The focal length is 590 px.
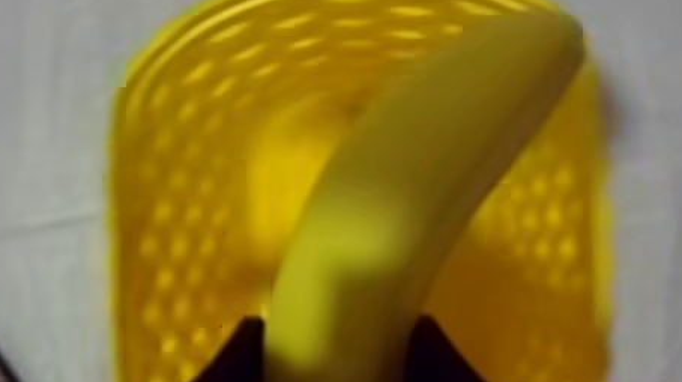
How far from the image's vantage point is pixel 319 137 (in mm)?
302

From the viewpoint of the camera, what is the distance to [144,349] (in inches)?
8.58

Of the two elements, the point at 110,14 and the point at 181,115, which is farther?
the point at 110,14

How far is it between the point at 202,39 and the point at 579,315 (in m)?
0.180

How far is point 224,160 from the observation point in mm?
284

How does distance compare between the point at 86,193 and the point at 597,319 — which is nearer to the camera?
the point at 597,319

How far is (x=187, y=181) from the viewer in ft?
0.832

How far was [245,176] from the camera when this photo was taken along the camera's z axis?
0.980ft

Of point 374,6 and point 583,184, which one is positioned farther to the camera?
point 374,6

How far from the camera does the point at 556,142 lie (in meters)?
0.219

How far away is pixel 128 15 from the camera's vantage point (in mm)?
331

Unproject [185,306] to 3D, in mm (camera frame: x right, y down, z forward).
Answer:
(-69, 50, 250)

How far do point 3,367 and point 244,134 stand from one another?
0.219 meters

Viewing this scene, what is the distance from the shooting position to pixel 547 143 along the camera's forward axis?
227mm

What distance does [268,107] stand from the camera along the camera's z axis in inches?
11.77

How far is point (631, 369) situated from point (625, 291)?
0.043 metres

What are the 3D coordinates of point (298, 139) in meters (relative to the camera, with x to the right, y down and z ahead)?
(-0.022, -0.027, 0.303)

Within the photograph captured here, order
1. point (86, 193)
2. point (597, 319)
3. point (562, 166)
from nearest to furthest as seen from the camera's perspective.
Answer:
point (597, 319), point (562, 166), point (86, 193)

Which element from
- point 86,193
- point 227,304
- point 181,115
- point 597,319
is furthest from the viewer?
point 86,193

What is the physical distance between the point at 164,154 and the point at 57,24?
0.175 metres

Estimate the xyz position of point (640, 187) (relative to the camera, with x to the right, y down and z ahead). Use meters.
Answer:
(0.160, -0.004, 0.283)

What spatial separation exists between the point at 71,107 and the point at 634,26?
1.101 feet

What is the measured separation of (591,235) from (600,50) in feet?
0.487
